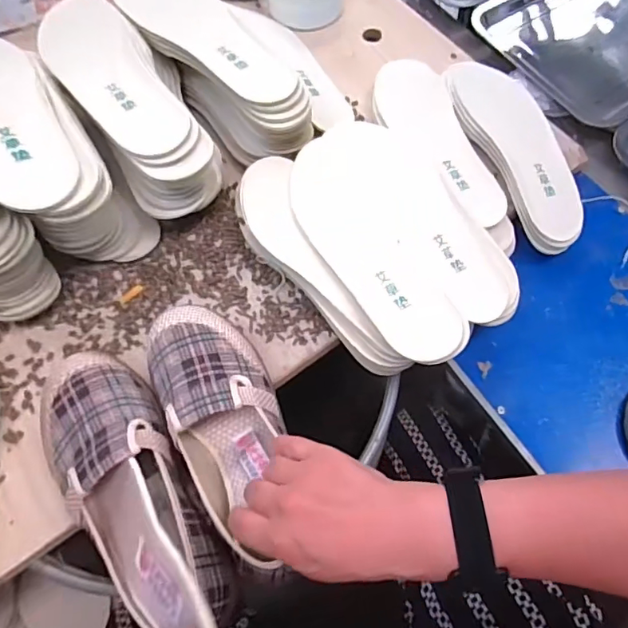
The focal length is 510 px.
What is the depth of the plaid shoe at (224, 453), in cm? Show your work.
Edges: (176, 306), (276, 571)
Actual size across the view ≈ 23.0 cm
Size in pixels = sqrt((276 - 176)^2 + (571 - 306)^2) = 283 px
Distance = focal length * actual size / size in pixels = 510 * 23.0 / 283 = 41.4 cm
